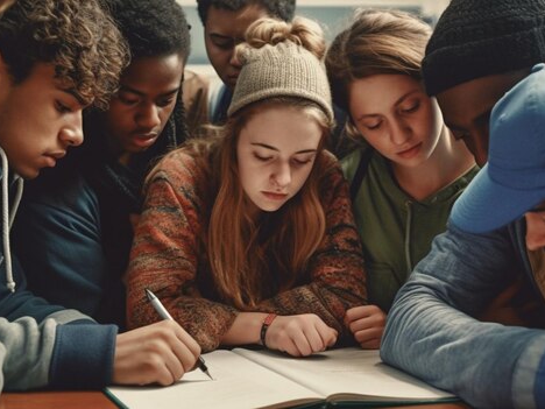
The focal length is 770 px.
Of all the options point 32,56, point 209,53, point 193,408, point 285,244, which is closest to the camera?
point 193,408

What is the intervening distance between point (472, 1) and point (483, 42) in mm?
88

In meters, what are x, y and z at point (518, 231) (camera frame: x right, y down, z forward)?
(0.36, 0.04, 1.11)

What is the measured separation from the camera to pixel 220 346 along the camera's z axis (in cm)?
131

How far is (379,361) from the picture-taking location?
118cm

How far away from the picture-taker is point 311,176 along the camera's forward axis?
1.43 metres

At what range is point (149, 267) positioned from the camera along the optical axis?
1.27 metres

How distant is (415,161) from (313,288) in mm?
291

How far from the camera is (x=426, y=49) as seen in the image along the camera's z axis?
1.28 meters

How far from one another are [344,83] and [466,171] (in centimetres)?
28

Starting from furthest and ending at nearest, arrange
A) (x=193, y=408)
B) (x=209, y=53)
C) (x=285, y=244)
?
1. (x=209, y=53)
2. (x=285, y=244)
3. (x=193, y=408)

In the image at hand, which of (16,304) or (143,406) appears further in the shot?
(16,304)

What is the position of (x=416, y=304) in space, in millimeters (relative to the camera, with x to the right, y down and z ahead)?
(208, 145, 1116)

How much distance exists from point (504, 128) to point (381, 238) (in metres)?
0.55

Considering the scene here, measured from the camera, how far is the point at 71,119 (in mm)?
1169

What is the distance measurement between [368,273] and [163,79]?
517 millimetres

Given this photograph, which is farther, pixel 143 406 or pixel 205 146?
pixel 205 146

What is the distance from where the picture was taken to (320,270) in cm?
136

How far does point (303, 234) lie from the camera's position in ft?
4.58

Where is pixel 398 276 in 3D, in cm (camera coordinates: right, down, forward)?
(23, 13, 140)

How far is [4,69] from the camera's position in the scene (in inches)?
43.4

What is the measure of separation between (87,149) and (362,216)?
1.73 ft

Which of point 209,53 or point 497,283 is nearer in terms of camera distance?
point 497,283
